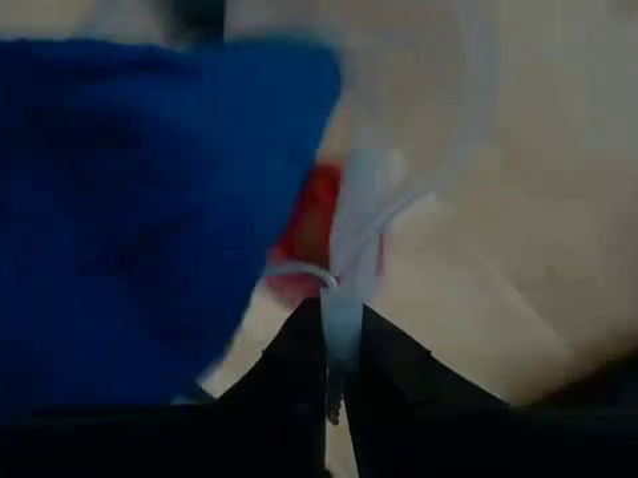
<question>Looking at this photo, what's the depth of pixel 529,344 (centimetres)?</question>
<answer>approx. 31.9 centimetres</answer>
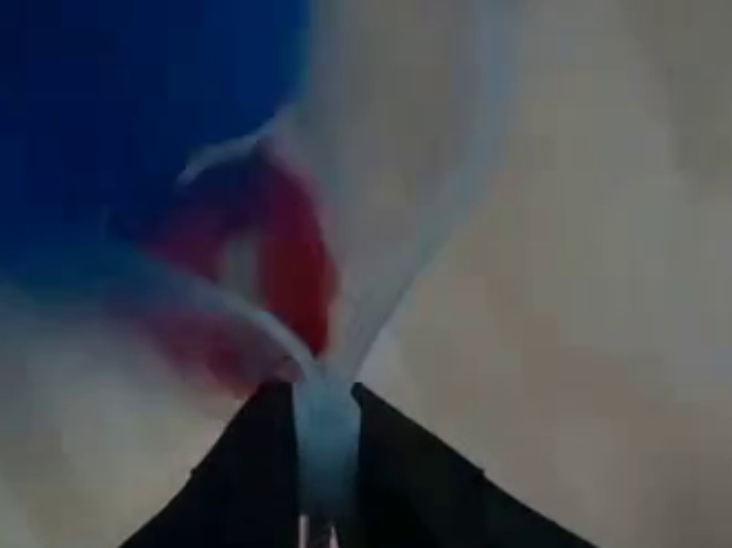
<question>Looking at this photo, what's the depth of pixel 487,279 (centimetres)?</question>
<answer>approx. 31.3 centimetres</answer>
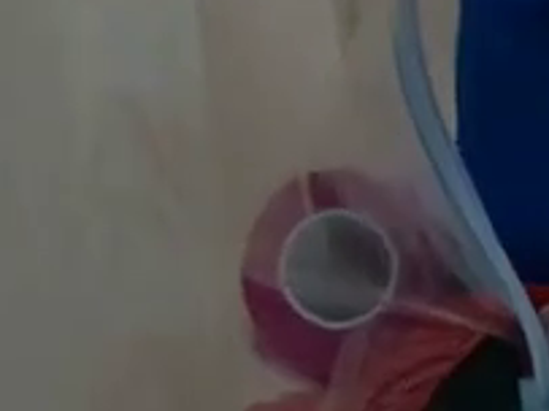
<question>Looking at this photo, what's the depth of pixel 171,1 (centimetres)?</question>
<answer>approx. 28.9 centimetres</answer>
